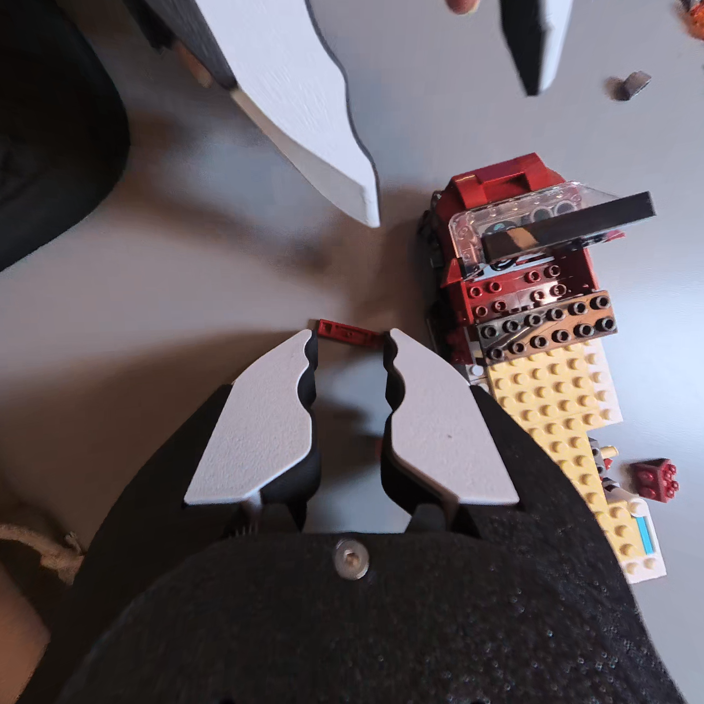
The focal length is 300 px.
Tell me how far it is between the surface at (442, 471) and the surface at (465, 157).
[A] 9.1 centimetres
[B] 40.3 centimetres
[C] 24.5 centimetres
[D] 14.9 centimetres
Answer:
D
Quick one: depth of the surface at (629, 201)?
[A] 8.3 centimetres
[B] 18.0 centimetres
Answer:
A
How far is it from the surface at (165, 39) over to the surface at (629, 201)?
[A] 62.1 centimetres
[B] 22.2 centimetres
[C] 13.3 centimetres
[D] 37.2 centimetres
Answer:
C
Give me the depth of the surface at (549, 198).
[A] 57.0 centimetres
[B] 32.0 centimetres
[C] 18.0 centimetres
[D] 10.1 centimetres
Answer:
D
